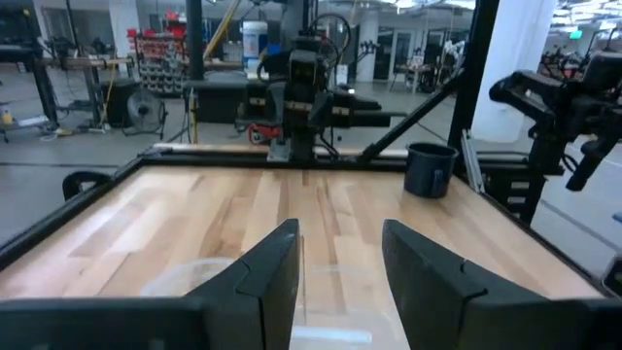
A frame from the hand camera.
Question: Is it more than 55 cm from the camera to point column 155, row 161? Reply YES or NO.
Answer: YES.

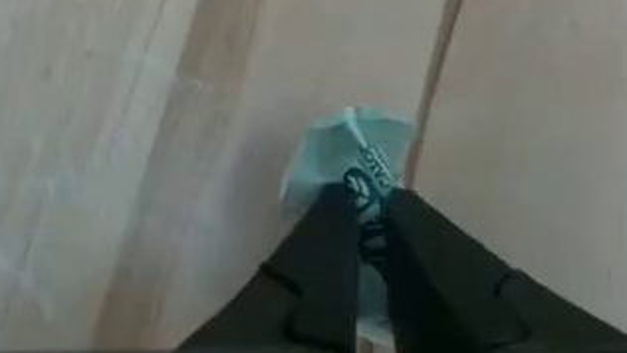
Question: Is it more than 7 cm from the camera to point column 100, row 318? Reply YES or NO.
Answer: YES.

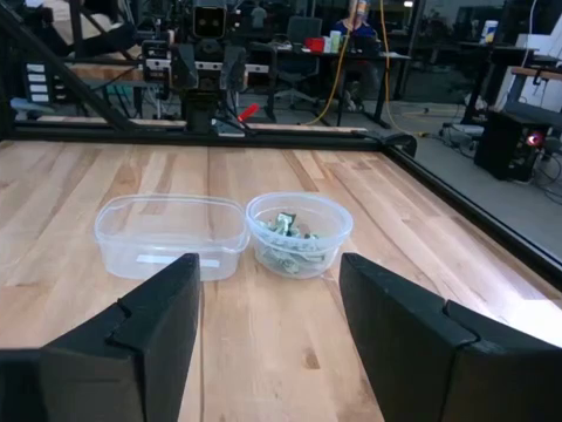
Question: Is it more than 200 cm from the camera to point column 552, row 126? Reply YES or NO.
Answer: YES.

